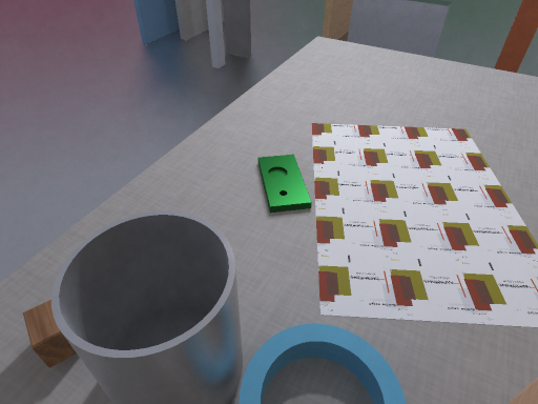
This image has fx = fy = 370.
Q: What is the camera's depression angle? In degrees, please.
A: 42 degrees.
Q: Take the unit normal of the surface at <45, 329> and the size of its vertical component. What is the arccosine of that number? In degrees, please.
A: 0 degrees.
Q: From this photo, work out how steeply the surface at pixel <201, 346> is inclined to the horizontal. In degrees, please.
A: 90 degrees.
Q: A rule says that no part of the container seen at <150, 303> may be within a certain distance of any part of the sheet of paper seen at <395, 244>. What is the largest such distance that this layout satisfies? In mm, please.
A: 67 mm.
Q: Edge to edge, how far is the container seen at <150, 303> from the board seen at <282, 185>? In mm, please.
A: 124 mm.
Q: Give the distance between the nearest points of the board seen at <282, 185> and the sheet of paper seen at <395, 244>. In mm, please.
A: 5 mm.
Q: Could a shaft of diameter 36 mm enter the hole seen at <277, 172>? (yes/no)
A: No.
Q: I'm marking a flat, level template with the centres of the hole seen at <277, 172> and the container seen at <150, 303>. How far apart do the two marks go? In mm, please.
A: 227 mm.
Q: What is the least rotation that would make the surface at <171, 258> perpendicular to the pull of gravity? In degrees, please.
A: 90 degrees.
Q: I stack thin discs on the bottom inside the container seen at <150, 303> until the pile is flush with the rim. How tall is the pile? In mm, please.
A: 103 mm.
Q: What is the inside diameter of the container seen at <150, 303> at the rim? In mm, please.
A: 86 mm.
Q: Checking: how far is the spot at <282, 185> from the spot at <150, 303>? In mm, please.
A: 187 mm.
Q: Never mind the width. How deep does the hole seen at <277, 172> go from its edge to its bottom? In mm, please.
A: 4 mm.
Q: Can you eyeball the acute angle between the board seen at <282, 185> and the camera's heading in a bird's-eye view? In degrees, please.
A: 10 degrees.
